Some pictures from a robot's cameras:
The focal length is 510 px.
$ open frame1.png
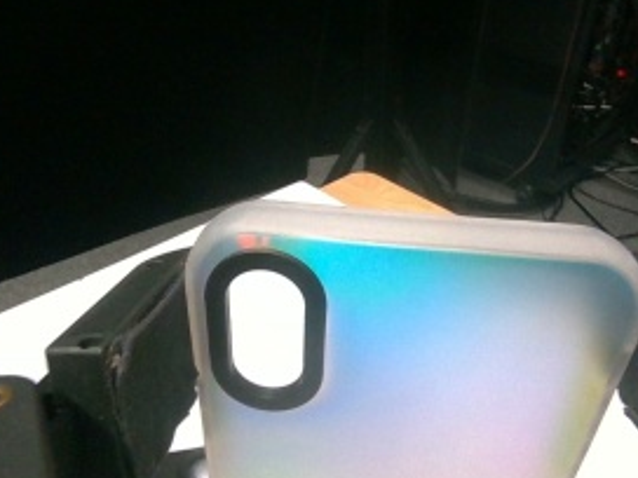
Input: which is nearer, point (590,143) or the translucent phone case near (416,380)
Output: The translucent phone case near (416,380).
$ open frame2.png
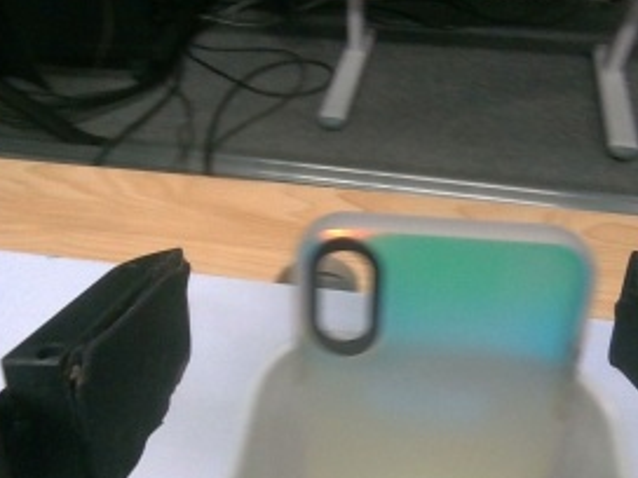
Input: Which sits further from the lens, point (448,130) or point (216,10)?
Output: Point (216,10).
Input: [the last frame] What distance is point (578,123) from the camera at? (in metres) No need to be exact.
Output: ~1.35 m.
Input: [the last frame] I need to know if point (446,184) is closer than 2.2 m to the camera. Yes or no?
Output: Yes.
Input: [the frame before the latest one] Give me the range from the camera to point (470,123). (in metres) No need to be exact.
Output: ~1.55 m.
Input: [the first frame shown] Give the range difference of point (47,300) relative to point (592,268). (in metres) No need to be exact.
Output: ~0.37 m.
